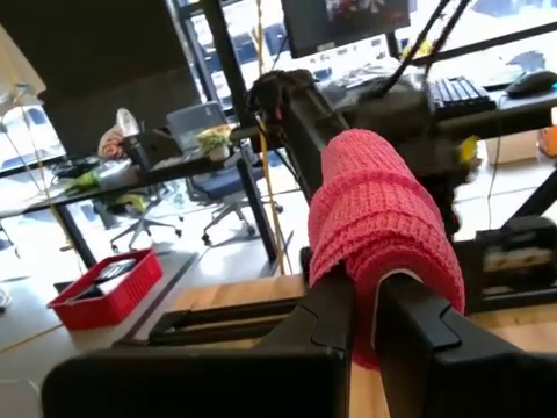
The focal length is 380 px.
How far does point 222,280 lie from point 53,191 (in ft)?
3.754

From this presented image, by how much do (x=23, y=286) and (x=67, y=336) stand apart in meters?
1.374

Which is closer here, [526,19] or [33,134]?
[526,19]

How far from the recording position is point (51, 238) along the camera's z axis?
379.8cm

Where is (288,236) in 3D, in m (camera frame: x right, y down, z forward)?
(0.075, 0.189, 2.600)

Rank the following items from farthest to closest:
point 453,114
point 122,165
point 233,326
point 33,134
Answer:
point 33,134 → point 122,165 → point 453,114 → point 233,326

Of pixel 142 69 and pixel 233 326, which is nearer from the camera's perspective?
pixel 233 326

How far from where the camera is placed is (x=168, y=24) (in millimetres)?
3129

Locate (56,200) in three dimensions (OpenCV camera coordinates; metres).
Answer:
(-1.257, -0.048, 2.270)

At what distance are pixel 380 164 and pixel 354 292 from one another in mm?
52

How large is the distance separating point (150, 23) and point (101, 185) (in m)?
1.642

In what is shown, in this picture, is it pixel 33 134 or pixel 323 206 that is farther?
pixel 33 134

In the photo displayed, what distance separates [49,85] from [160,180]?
2347 millimetres

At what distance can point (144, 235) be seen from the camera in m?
3.531

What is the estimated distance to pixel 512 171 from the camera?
2.635m

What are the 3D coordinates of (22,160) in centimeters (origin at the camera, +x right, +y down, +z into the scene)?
(-235.5, -44.5, 372.4)

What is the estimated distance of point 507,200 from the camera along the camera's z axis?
228.9 centimetres

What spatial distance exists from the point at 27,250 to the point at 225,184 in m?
2.289

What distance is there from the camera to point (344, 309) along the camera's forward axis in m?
0.072

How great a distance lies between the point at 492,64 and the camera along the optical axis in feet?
9.121

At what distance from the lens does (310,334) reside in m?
0.063

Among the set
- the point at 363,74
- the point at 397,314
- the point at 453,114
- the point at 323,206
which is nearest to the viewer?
the point at 397,314

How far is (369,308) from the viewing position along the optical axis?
0.294ft
